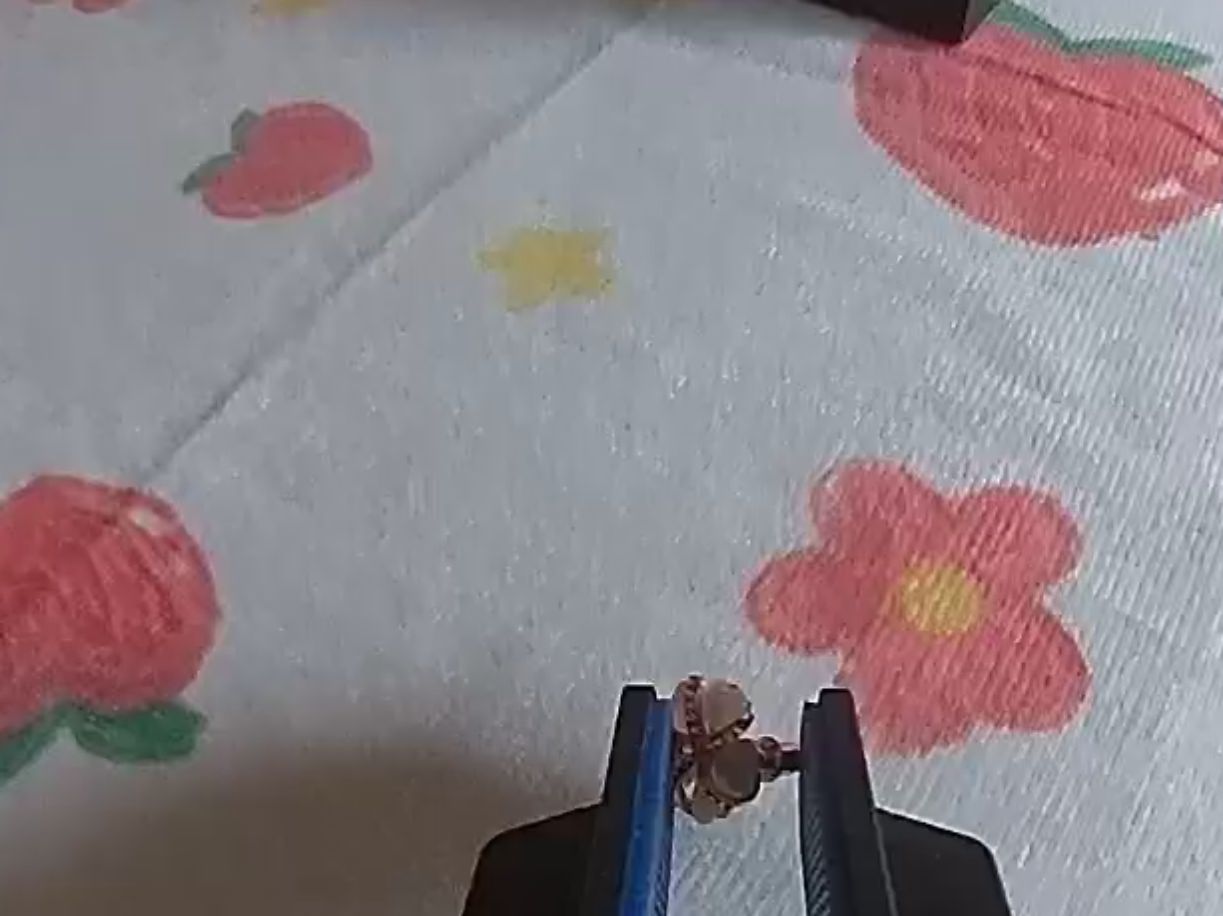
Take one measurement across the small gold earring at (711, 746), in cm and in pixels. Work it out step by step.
Actual size: about 1.3 cm
Endpoints: (675, 707), (757, 797)
Apparent size = sqrt((757 - 675)^2 + (797 - 707)^2) = 122 px
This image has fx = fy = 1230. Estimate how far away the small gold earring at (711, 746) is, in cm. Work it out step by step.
Distance from the camera = focal length * actual size / apparent size = 1230 * 1.3 / 122 = 13.1 cm
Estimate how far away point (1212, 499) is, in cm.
16.6
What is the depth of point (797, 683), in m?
0.147
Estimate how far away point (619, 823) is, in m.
0.098
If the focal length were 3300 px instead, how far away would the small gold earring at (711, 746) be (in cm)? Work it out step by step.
Distance from the camera = focal length * actual size / apparent size = 3300 * 1.3 / 122 = 35.2 cm
